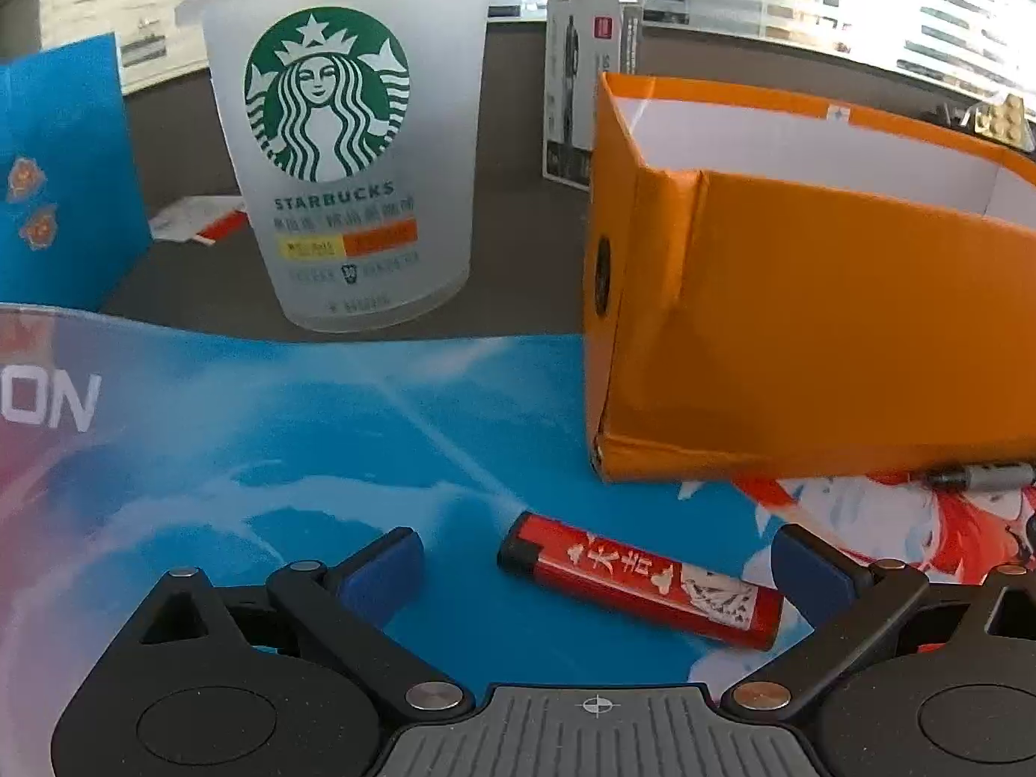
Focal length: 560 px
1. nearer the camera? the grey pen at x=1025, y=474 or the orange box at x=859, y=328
the orange box
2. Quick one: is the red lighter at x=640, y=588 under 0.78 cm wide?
nope
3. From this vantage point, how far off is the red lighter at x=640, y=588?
14.1 cm
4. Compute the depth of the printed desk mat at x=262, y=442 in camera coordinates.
18.6 cm
